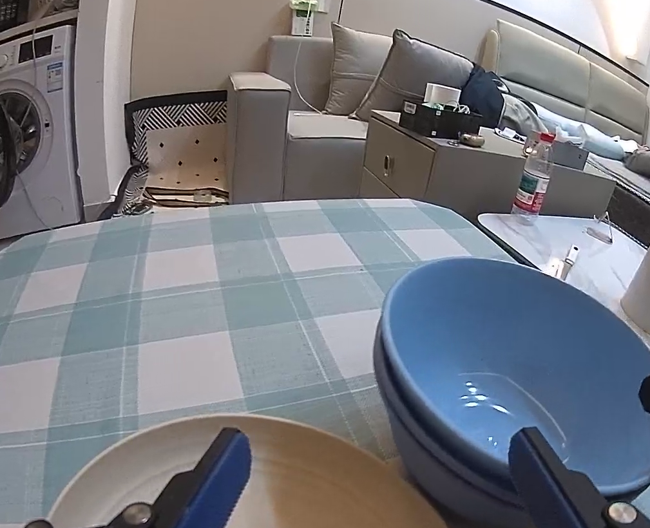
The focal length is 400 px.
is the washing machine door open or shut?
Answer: open
Are the camera and pixel column 647, row 357 separated by more than 300 millimetres? Return a boolean.
Answer: false
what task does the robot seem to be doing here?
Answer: It seems to be handling or stacking dishes on a table.
Give me the depth of the marble side table @ column 551, row 232. Use a full sentence.
Answer: Looking through the camera, the marble side table @ column 551, row 232 is about 839 millimetres away.
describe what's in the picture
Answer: Stacked blue bowls and a cream plate sit on a teal and white checked tablecloth, with a grey sofa, cabinet and washing machine in the background.
